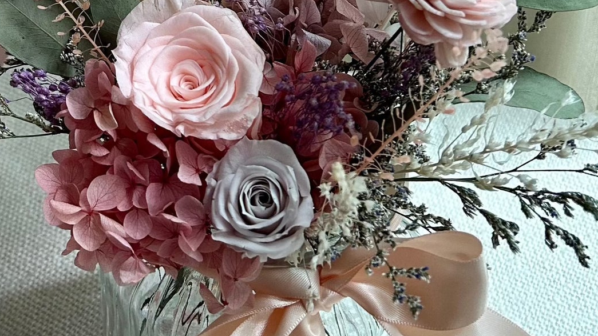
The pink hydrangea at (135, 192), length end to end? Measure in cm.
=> 7.6
